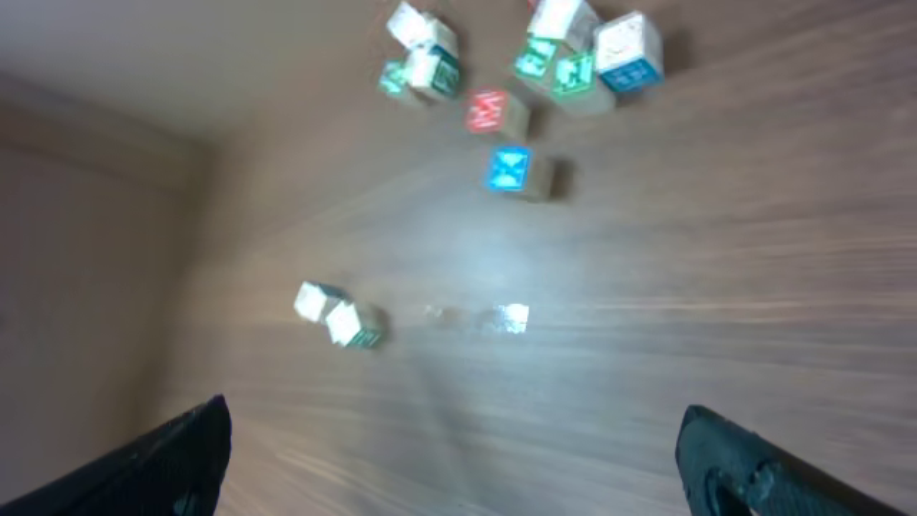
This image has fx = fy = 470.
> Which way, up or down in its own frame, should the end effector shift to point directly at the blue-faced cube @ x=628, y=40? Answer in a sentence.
For pointing at the blue-faced cube @ x=628, y=40, the required vertical shift in the gripper's frame is up.
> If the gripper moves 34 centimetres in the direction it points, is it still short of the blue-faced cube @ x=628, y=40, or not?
No
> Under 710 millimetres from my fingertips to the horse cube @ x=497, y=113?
Yes
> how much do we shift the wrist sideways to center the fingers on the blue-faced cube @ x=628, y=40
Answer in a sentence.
Relative to the jaws, the side-to-side position of the blue-faced cube @ x=628, y=40 is 10.4 centimetres to the right.
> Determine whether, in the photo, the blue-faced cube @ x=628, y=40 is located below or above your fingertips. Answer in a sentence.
The blue-faced cube @ x=628, y=40 appears above the fingertips in the photo.
